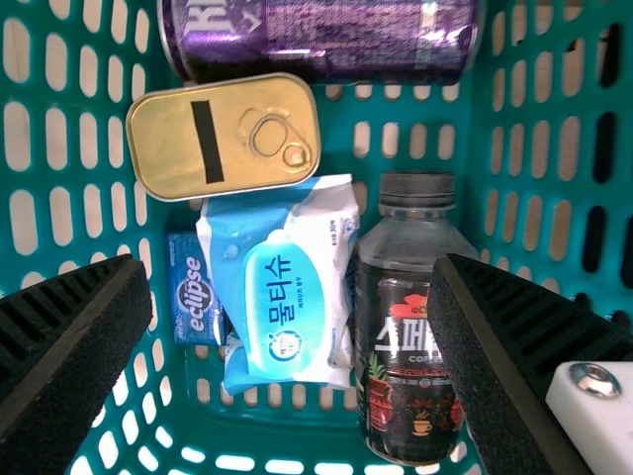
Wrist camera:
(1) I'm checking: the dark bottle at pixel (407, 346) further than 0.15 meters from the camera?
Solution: Yes
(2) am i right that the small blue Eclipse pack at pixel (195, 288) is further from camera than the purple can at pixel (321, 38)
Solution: Yes
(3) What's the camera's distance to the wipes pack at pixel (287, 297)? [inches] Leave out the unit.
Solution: 8.3
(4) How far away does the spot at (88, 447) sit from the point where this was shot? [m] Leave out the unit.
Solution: 0.196
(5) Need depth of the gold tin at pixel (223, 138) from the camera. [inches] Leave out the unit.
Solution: 8.0
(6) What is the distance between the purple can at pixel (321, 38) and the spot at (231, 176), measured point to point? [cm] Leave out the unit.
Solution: 8.3
